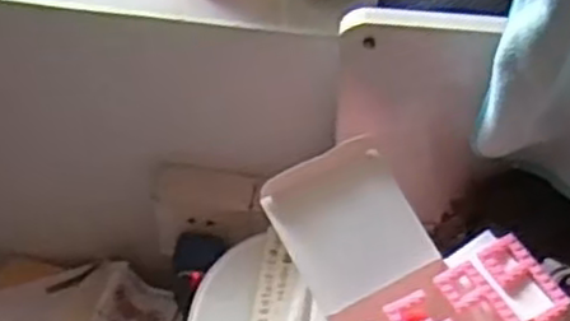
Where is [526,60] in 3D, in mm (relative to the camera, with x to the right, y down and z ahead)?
(137, -57, 494)

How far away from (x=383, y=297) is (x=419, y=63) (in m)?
0.228

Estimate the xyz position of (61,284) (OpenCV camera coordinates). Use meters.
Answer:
(-0.218, 0.121, 0.878)

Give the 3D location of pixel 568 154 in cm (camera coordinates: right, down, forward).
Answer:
(18.7, -0.4, 57.5)

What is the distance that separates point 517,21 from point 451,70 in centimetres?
21.8

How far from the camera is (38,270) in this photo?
0.929 m

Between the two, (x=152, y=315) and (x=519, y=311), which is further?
(x=152, y=315)

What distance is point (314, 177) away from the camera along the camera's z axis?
1.914 feet

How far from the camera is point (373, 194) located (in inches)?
23.15

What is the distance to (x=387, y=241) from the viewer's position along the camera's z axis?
577 mm

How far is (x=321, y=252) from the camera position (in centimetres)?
56.4

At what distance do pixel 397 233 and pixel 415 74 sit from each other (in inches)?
6.95

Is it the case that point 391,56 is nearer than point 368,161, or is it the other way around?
point 368,161

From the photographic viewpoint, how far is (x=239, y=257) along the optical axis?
0.690m

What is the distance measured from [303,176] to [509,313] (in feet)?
0.515

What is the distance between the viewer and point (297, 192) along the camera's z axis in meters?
0.575

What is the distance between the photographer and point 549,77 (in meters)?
0.513

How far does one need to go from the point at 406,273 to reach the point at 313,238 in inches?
2.54

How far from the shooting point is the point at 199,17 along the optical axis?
0.656 m

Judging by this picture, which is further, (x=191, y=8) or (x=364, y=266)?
(x=191, y=8)

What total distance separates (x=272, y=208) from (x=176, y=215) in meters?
0.203

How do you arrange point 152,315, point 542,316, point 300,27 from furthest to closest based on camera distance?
point 152,315 → point 300,27 → point 542,316

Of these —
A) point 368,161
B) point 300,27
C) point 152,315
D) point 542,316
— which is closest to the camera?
point 542,316
